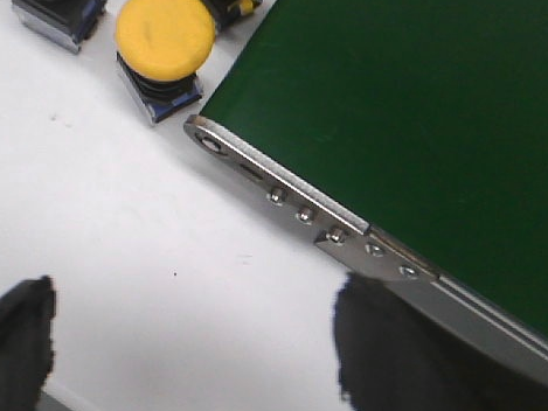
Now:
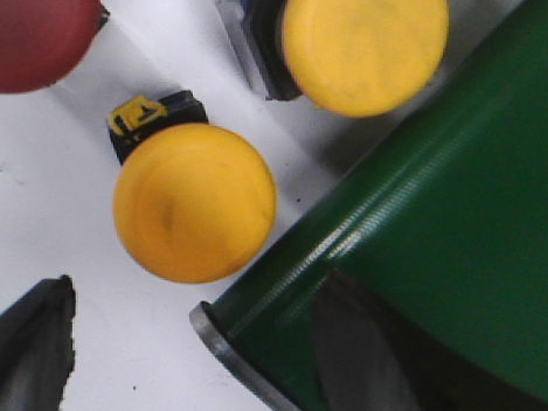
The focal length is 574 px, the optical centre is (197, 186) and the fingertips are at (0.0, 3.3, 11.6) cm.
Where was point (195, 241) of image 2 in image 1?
[166, 44]
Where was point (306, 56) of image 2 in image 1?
out of view
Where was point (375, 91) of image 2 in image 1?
out of view
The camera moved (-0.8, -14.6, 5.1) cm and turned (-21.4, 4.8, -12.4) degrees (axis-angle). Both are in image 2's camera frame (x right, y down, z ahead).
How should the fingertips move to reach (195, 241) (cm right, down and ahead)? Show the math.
Same point in image 1: (166, 44)
Lens distortion: small
Without the rotation = (166, 44) rotated by (21.4, -4.8, 12.4) degrees = (171, -231)
Parallax in y = -231 - 241 = -472 px
Pixels from centre = -231 - 186 = -417 px
Depth = (focal length · move down - pixels from centre · move ahead) / parallax = (574 · (-14.6) - (-417) · 5.1) / (-472) = (-8380.4 - (-2126.7)) / (-472) = -6253.7 / (-472) = 13.2 cm
Right of the camera = (x - centre x) · depth / focal length = (195 - 197) · 13.2 / 574 = 0.0 cm
Down from the camera = (y - centre y) · depth / focal length = (241 - 186) · 13.2 / 574 = 1.3 cm
Offset = (right, down, depth) - fingertips = (0.0, 1.3, 13.2) - (0.0, 3.3, 11.6) = (0.0, -2.0, 1.6) cm
Between the fingers? no
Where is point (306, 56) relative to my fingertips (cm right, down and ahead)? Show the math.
Same point in image 1: out of view, so can't triangulate
Depth ≈ 12.7 cm
Right of the camera = (x - centre x) · depth / focal length = (306 - 197) · 12.7 / 574 = 2.4 cm
Down from the camera = (y - centre y) · depth / focal length = (56 - 186) · 12.7 / 574 = -2.9 cm
Offset = (right, down, depth) - fingertips = (2.4, -2.9, 12.7) - (0.0, 3.3, 11.6) = (2.4, -6.2, 1.1) cm
Between the fingers? no
